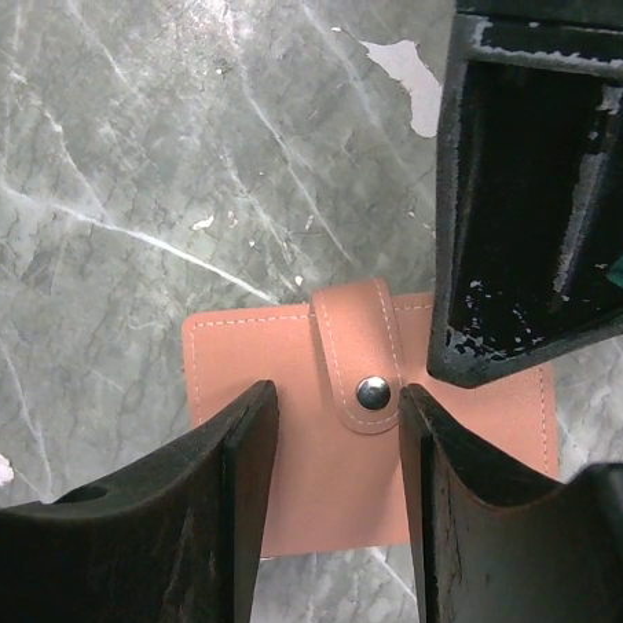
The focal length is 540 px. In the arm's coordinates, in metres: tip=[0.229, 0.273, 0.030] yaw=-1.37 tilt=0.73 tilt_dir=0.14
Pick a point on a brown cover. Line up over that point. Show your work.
Brown cover: at (337, 480)
Where the gripper would land: (347, 387)
Error right in the picture ≈ -0.003 m
Error up in the picture ≈ -0.029 m
Picture right, in the arm's axes = (cos(yaw), sin(yaw)) = (cos(-1.37), sin(-1.37)) = (0.199, -0.980)
Picture up, in the arm's axes = (-sin(yaw), cos(yaw)) = (0.980, 0.199)
Move = error right × picture right + error up × picture up = -0.003 × (0.199, -0.980) + (-0.029) × (0.980, 0.199) = (-0.029, -0.003) m
New position = tip + move = (0.229, 0.273) + (-0.029, -0.003) = (0.200, 0.270) m
Distance to move = √((-0.029)² + (-0.003)²) = 0.029 m
Lined up already (within 0.02 m)? 0.029 ≥ 0.02, so no
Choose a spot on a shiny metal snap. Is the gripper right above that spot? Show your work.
Shiny metal snap: at (373, 391)
Where the gripper would land: (347, 387)
Error right in the picture ≈ 0.007 m
Error up in the picture ≈ 0.000 m
Picture right, in the arm's axes = (cos(yaw), sin(yaw)) = (cos(-1.37), sin(-1.37)) = (0.199, -0.980)
Picture up, in the arm's axes = (-sin(yaw), cos(yaw)) = (0.980, 0.199)
Move = error right × picture right + error up × picture up = 0.007 × (0.199, -0.980) + 0.000 × (0.980, 0.199) = (0.001, -0.007) m
New position = tip + move = (0.229, 0.273) + (0.001, -0.007) = (0.230, 0.266) m
Distance to move = √(0.001² + (-0.007)²) = 0.007 m
Lined up (within 0.02 m)? 0.007 < 0.02, so yes
